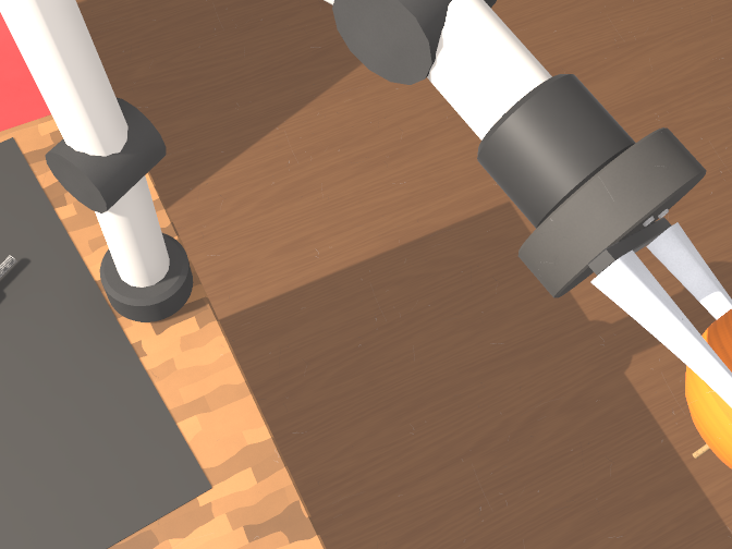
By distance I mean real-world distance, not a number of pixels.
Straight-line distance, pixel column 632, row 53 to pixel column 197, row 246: 0.86 m.
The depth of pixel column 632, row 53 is 1.81 m.
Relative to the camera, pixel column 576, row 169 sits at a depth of 0.39 m.
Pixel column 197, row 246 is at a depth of 1.59 m.
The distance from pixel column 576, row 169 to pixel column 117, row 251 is 0.43 m.
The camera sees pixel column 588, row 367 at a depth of 1.50 m.
